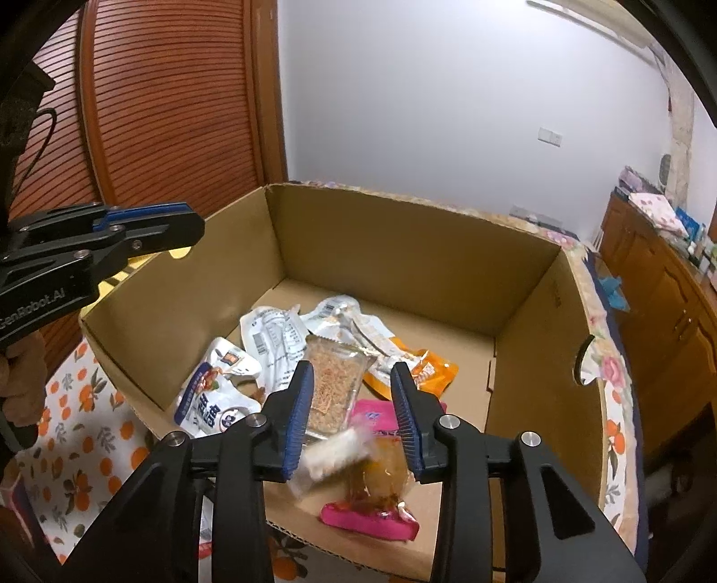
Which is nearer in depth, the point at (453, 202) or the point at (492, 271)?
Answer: the point at (492, 271)
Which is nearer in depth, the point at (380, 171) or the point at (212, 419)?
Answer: the point at (212, 419)
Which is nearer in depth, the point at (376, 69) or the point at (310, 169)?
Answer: the point at (376, 69)
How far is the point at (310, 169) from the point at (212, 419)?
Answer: 2.21 m
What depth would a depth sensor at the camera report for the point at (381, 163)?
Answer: 1.82 m
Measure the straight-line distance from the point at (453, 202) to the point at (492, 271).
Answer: 1.82 m
